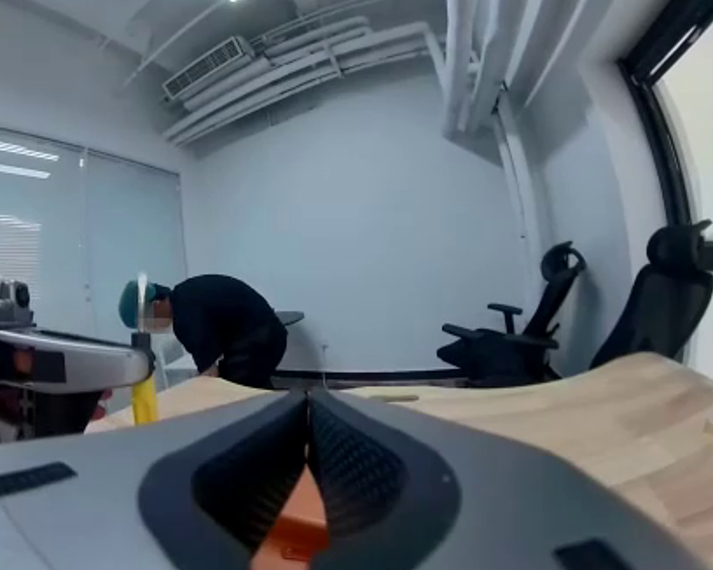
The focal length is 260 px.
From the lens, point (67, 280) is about 1.25 m away.
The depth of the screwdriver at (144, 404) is 0.14 m.
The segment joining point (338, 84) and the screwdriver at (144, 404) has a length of 2.73 m.
